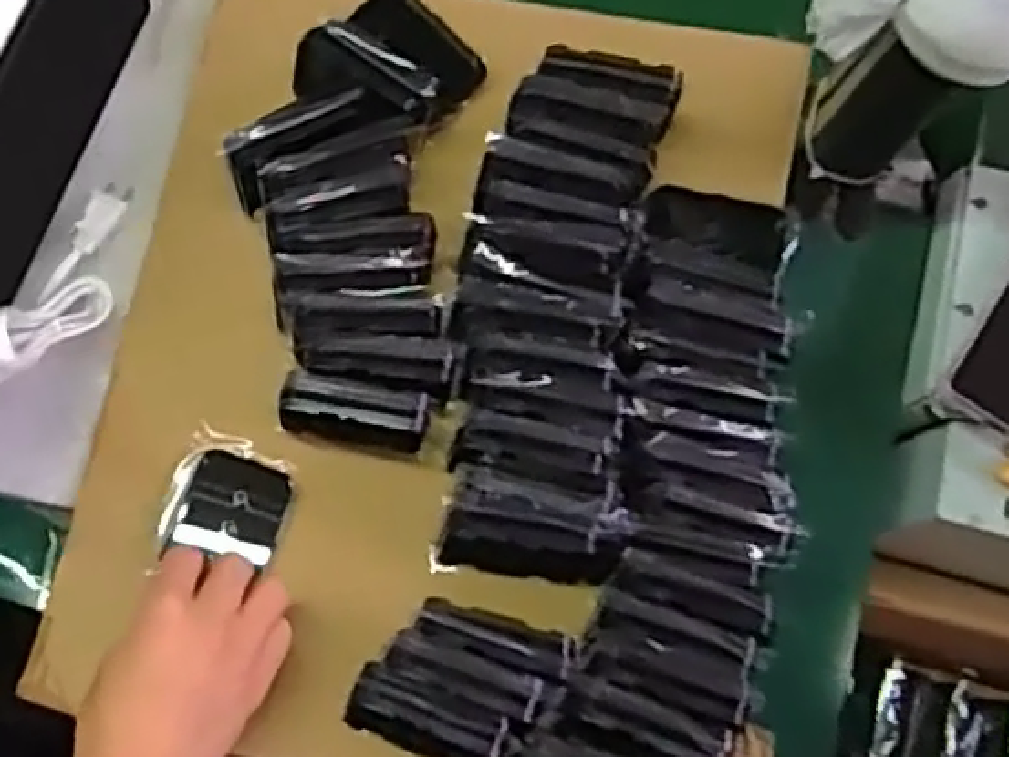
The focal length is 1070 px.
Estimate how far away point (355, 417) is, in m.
0.598
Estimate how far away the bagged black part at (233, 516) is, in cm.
62.2
